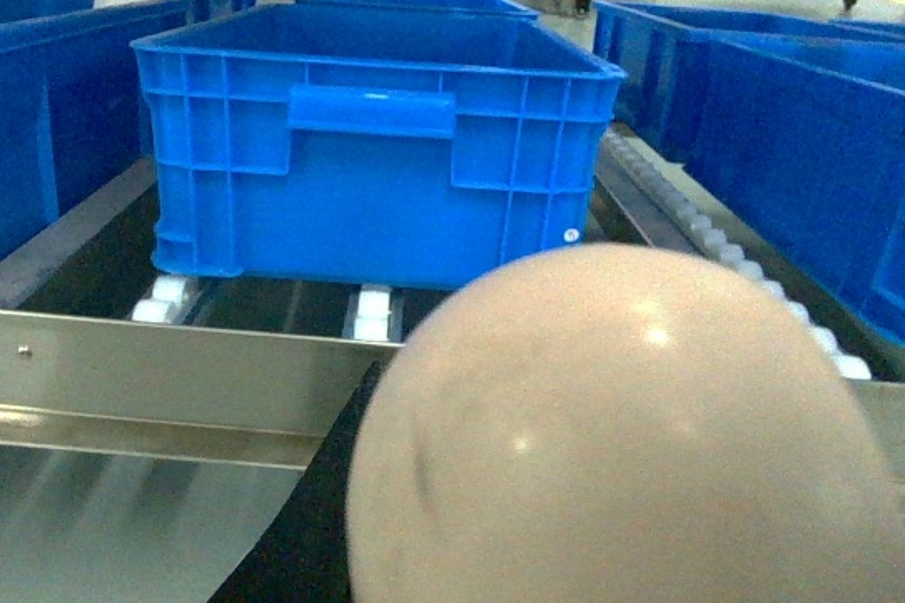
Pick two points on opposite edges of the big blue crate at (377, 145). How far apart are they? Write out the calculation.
Actual size: about 28.8 cm
Edges: (154, 133), (594, 158)
Size in pixels = sqrt((594 - 154)^2 + (158 - 133)^2) = 441 px
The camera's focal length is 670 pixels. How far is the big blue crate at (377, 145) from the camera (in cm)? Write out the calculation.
Depth = focal length * actual size / size in pixels = 670 * 28.8 / 441 = 43.8 cm
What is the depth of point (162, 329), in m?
0.383
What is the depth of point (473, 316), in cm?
8.5
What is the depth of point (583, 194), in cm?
45.3
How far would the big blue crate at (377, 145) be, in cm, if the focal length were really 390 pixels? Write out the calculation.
Depth = focal length * actual size / size in pixels = 390 * 28.8 / 441 = 25.5 cm
